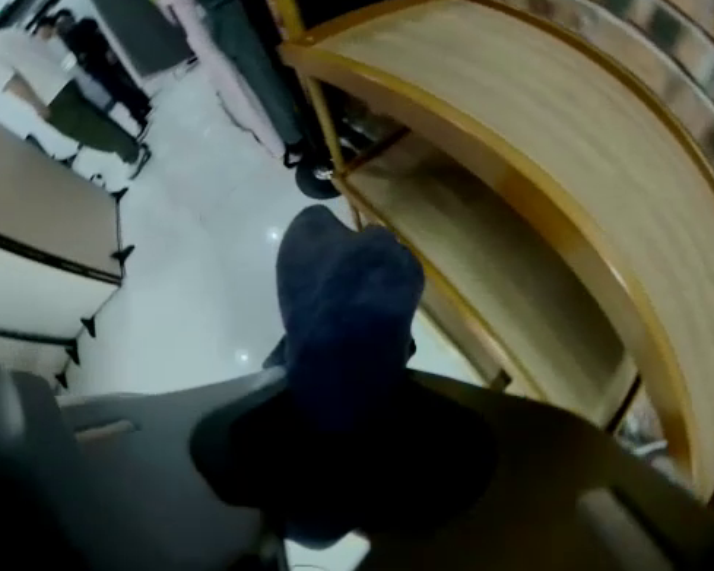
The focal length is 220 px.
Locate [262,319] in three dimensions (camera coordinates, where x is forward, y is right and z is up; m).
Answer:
(0.831, -0.374, -0.139)

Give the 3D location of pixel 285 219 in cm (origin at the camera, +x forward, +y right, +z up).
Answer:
(86.8, -30.1, 27.4)

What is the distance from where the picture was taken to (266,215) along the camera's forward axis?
34.69 inches

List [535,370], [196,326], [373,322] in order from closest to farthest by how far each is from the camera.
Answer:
[373,322] < [535,370] < [196,326]

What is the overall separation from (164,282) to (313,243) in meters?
1.236

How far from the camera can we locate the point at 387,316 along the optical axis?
0.084 meters

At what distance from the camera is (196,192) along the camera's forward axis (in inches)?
37.46

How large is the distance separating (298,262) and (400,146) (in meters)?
0.340

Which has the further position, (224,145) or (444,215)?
(224,145)

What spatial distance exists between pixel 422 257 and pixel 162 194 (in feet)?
5.008

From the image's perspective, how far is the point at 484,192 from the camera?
31.1 centimetres

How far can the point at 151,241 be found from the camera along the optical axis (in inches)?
37.10

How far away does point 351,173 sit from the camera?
33.0 centimetres

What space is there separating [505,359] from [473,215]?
0.207m

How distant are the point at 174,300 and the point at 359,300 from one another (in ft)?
3.883

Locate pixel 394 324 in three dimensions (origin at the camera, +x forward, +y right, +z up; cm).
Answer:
(8.5, 1.5, -1.5)

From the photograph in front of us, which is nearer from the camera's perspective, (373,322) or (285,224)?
(373,322)

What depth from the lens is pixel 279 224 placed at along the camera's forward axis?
2.850ft

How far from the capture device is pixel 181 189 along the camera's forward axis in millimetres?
970

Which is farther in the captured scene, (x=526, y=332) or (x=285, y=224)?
(x=285, y=224)

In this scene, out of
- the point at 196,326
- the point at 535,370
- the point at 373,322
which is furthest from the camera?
the point at 196,326

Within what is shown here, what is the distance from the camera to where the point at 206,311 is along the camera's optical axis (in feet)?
2.795

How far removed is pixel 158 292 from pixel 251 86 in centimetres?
105.7
